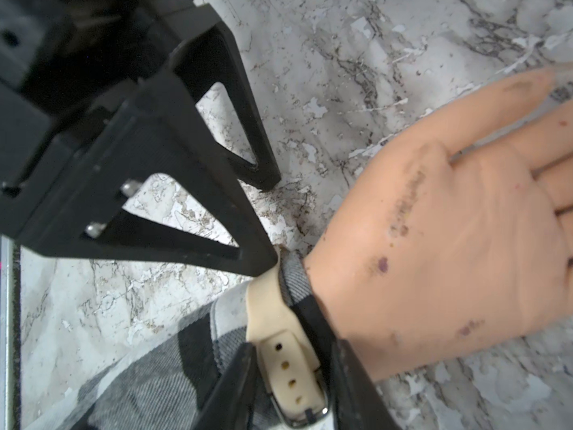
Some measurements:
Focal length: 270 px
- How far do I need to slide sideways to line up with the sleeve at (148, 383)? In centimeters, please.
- left 5.2 centimeters
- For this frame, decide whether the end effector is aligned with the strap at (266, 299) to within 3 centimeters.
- yes
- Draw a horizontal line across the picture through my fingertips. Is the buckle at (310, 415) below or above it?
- below
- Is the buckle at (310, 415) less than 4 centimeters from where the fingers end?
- yes
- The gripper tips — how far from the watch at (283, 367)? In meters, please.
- around 0.003 meters
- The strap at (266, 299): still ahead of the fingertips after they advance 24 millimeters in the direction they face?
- no
